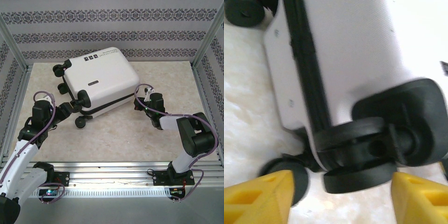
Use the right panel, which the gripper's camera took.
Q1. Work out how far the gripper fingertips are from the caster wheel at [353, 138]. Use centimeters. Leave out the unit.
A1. 3.8

